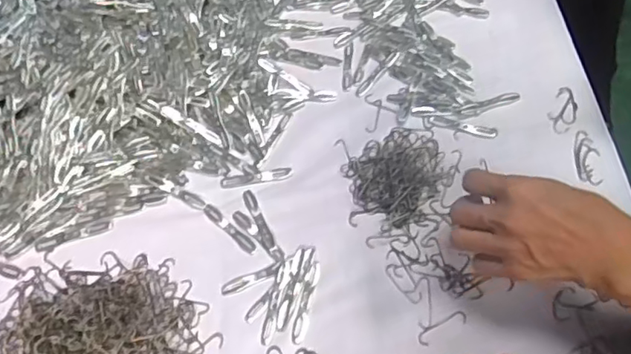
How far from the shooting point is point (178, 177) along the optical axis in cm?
58.5

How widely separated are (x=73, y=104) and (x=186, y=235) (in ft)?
0.617

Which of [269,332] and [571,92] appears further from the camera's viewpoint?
[571,92]

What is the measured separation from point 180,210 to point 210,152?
0.215ft

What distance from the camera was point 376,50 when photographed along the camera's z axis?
62.5 cm

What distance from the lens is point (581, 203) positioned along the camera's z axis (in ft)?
1.209

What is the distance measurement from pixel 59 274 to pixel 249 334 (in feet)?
0.627

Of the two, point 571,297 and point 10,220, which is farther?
point 10,220

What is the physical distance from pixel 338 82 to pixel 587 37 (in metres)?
0.783

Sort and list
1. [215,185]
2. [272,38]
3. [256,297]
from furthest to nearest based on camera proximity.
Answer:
[272,38] > [215,185] > [256,297]

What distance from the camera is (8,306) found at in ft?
1.803

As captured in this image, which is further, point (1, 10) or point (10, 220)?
point (1, 10)

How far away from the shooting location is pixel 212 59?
0.626 m

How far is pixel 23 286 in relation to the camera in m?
0.557

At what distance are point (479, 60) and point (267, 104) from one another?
0.236m

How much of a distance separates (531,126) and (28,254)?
0.498 meters

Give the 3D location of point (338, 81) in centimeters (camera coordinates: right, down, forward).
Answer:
(2.6, -10.6, 61.6)

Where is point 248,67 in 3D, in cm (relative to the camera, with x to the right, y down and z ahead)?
(-7.2, -12.1, 62.3)

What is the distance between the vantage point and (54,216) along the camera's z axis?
58.1cm

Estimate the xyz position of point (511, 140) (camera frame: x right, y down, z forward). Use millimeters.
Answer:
(197, -36, 546)

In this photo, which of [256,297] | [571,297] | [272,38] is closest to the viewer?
[571,297]

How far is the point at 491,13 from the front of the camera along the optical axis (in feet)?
2.044

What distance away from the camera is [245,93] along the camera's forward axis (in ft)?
2.006
